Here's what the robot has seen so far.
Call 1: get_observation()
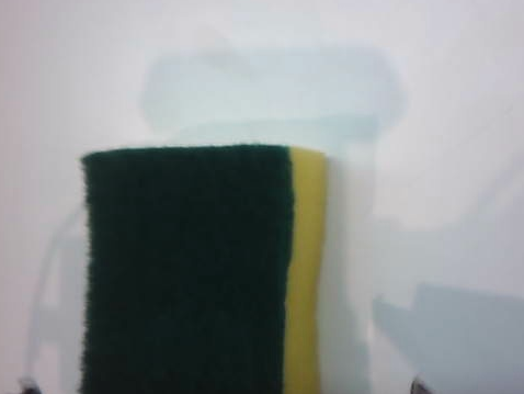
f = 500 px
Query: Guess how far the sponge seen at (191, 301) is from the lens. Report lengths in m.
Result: ~0.147 m
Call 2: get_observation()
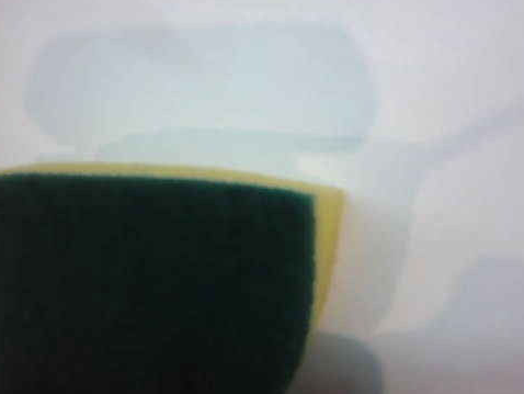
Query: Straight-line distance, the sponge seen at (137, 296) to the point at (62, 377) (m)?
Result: ~0.024 m
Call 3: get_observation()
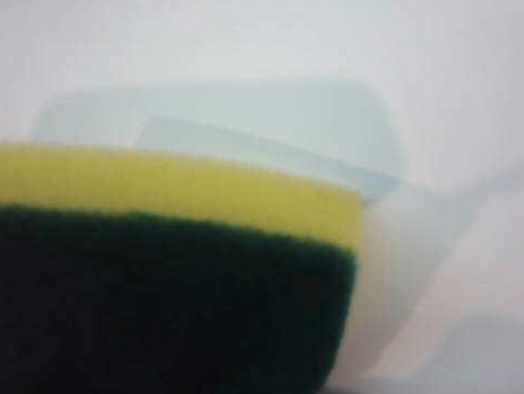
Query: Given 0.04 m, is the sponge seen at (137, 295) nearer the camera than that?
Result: no
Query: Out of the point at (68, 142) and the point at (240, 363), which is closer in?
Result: the point at (240, 363)
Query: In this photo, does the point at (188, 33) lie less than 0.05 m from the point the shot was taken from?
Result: no
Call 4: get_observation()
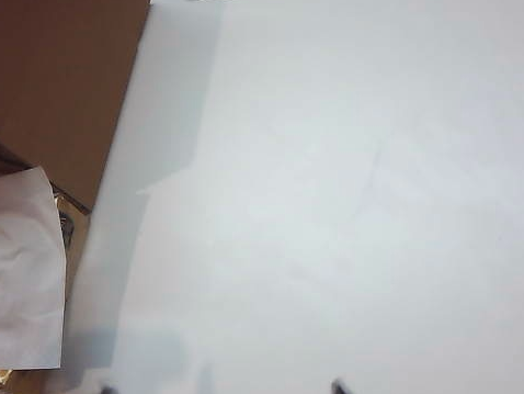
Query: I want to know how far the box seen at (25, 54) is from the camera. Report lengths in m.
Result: ~0.334 m
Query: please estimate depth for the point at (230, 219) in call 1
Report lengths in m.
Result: ~0.142 m
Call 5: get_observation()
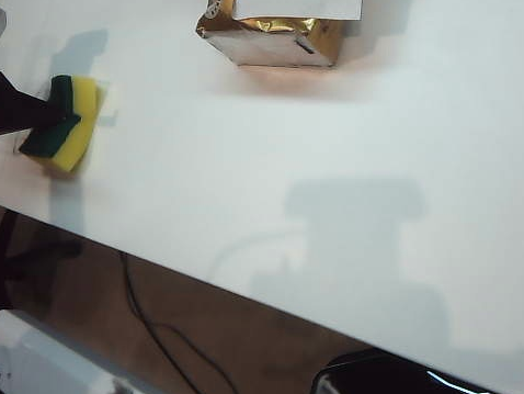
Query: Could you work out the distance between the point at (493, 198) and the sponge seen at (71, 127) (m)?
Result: ~0.418 m
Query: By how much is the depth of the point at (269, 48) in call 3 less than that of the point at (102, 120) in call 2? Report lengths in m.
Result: 0.028 m
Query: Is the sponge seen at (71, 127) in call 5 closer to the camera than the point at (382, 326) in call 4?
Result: no
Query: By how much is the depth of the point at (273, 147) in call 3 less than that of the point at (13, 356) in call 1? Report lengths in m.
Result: 0.121 m
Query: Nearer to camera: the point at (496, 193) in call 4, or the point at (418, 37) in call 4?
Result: the point at (496, 193) in call 4
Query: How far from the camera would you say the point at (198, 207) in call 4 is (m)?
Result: ~0.386 m
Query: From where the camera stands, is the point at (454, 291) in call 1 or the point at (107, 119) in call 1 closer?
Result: the point at (454, 291) in call 1
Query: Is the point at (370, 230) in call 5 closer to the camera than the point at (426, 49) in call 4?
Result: yes
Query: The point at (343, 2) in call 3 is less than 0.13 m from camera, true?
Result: yes
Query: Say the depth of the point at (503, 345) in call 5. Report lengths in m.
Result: ~0.258 m
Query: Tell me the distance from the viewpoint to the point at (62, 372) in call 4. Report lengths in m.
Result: ~0.350 m
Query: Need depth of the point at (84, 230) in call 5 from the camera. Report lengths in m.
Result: ~0.502 m
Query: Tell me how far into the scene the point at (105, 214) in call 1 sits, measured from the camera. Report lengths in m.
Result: ~0.161 m
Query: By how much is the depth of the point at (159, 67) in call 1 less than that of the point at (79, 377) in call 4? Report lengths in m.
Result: 0.155 m
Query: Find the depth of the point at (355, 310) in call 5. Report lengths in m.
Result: ~0.311 m
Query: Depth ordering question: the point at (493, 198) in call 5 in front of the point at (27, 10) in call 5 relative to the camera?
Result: yes
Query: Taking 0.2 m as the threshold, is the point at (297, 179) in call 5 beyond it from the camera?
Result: yes
